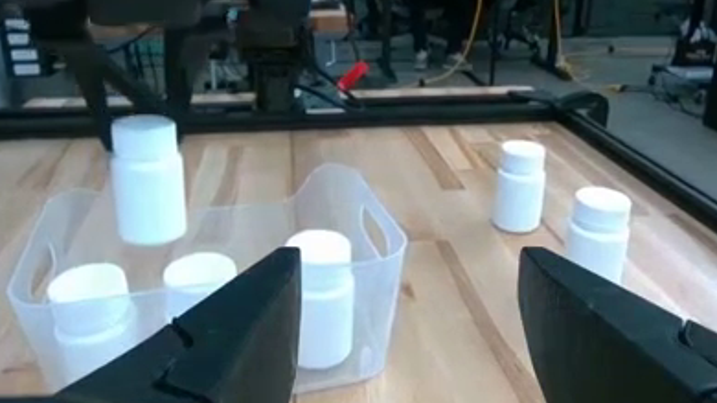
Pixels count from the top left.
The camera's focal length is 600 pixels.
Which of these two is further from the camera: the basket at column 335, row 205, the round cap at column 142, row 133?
Looks like the basket.
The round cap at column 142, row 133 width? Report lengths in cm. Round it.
Around 3 cm across.
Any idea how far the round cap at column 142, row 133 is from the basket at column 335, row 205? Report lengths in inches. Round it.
About 6 in apart.
